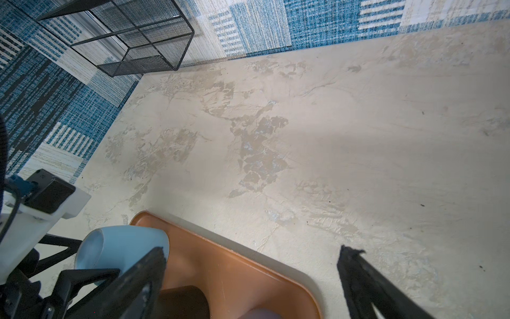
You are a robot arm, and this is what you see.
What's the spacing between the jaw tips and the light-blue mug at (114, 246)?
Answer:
251 millimetres
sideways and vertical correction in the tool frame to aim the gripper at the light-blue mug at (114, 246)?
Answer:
187 millimetres left, 126 millimetres down
